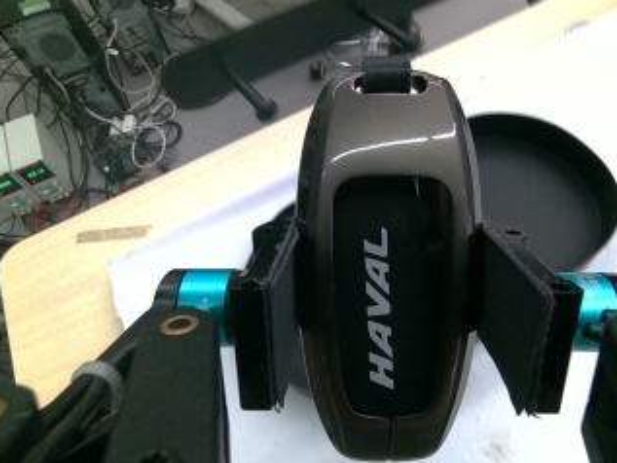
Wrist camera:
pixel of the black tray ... (545, 181)
